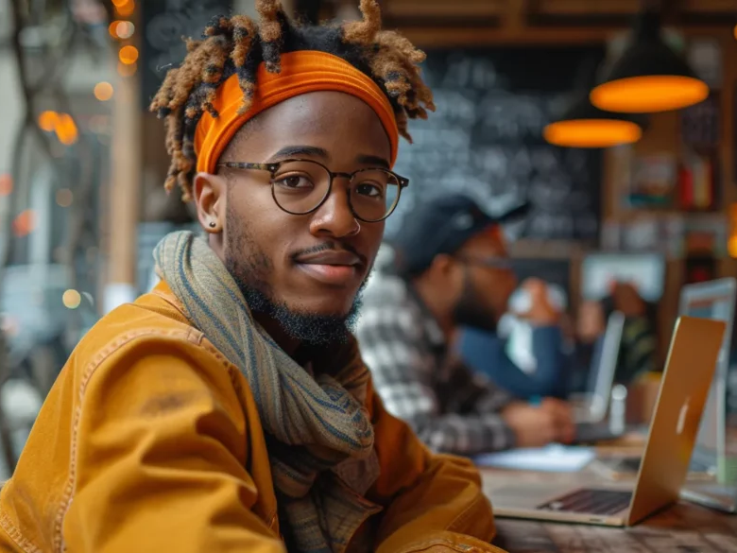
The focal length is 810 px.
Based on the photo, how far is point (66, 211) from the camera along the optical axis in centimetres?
447

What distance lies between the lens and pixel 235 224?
122 centimetres

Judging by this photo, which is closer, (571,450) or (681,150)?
(571,450)

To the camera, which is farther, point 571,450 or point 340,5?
point 340,5

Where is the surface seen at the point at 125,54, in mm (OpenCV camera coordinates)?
(-1325, -1209, 4416)

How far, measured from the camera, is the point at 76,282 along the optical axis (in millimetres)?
3948

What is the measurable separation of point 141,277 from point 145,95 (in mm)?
961

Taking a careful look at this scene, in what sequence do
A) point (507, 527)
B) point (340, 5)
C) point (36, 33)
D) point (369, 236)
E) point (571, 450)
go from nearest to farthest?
1. point (369, 236)
2. point (507, 527)
3. point (571, 450)
4. point (36, 33)
5. point (340, 5)

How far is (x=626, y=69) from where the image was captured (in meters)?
3.36

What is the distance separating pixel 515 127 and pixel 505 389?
2.70m

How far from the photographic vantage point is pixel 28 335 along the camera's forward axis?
4.25m

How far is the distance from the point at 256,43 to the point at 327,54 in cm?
11

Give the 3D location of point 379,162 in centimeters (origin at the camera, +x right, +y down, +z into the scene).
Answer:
(2, -17, 122)

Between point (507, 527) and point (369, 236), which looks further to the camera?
point (507, 527)

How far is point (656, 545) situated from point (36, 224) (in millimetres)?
4623

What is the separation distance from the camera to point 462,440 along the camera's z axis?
2.34 m

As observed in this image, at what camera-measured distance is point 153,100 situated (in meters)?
1.37

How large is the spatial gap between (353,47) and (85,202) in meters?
3.08

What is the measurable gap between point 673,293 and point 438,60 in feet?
7.77

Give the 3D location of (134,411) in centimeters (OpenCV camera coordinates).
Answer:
(-25, 15, 88)

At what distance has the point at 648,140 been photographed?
592cm

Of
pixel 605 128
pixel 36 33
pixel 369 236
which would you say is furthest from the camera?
pixel 605 128

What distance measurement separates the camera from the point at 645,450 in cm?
139
